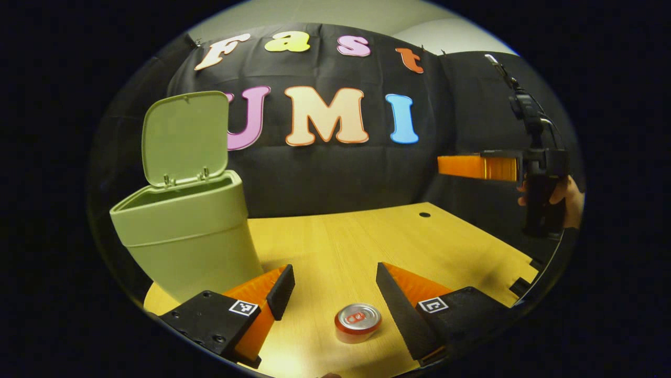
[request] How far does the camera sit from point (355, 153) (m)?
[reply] 0.670 m
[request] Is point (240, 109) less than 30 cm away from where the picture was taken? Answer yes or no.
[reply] no
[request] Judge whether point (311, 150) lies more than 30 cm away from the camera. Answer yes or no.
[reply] yes
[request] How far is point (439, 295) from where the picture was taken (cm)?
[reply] 7.0 cm
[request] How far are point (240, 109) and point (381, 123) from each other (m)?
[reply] 0.600 m
